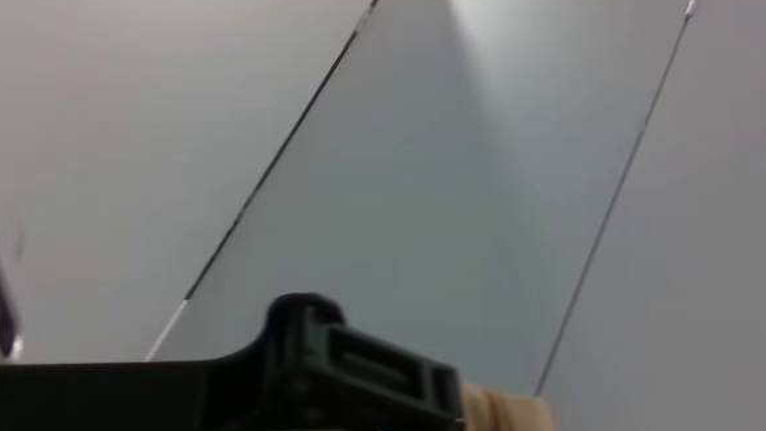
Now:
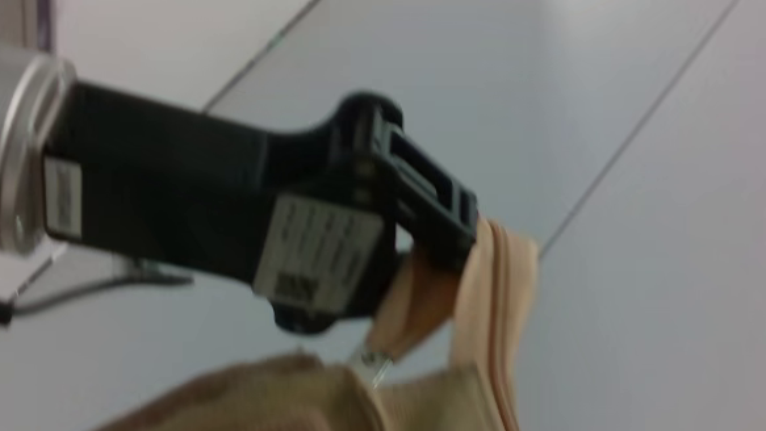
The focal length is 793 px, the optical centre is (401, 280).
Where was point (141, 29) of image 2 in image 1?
[120, 241]
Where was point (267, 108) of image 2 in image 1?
[257, 284]
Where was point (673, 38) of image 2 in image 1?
[634, 124]
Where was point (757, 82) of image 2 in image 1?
[730, 146]
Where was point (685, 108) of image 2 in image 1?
[665, 189]
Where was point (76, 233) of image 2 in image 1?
out of view
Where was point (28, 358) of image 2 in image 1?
out of view
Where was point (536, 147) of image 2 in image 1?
[528, 262]
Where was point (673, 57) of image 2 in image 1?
[639, 142]
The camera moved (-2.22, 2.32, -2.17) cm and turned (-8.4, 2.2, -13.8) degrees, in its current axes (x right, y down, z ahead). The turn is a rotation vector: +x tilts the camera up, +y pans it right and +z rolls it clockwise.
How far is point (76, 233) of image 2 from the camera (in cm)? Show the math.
Match in image 1: out of view, so can't triangulate
Estimated depth ~ 24.2 cm
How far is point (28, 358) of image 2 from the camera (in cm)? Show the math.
Match in image 1: out of view, so can't triangulate
Estimated depth ~ 67.0 cm
